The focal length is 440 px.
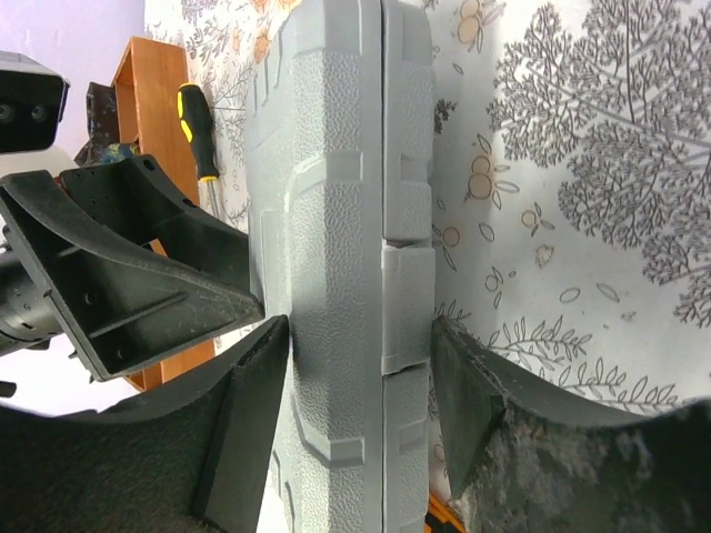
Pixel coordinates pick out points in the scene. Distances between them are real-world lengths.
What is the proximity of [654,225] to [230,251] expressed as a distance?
0.676ft

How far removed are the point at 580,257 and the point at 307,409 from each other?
10.0 centimetres

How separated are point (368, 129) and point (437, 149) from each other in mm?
66

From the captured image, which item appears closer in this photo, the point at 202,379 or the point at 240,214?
the point at 202,379

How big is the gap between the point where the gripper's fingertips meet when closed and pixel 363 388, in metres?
0.024

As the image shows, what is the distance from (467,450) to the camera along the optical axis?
0.096 metres

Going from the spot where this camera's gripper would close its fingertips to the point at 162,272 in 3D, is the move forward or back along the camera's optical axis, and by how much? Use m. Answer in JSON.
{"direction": "forward", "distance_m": 0.046}

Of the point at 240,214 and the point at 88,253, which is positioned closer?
the point at 88,253

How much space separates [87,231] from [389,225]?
0.145 meters

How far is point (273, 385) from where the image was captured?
12.5 centimetres

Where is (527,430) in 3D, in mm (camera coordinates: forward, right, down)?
(62, 24, 23)

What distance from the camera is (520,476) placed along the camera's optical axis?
0.065m

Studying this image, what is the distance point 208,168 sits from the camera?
367 millimetres

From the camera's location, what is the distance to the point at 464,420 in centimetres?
9.8

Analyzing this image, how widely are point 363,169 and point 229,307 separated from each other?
107 millimetres

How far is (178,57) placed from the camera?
415 mm

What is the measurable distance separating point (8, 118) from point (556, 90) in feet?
0.791

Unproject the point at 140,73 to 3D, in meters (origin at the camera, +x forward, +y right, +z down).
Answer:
(0.393, -0.200, -0.181)

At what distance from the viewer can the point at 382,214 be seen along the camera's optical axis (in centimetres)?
12.8

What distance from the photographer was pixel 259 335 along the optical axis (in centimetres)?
12.2

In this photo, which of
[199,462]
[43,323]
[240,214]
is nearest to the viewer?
[199,462]

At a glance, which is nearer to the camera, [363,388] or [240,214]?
[363,388]

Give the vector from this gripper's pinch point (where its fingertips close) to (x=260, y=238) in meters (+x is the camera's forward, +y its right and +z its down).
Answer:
(0.035, -0.041, -0.033)

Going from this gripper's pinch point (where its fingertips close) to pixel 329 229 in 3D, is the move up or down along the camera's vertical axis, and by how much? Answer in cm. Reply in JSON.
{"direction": "up", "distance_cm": 3.1}

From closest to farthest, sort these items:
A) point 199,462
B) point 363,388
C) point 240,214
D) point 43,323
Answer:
point 199,462 < point 363,388 < point 43,323 < point 240,214

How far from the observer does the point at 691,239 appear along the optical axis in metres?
0.115

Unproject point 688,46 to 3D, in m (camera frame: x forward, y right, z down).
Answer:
(0.113, 0.086, -0.059)
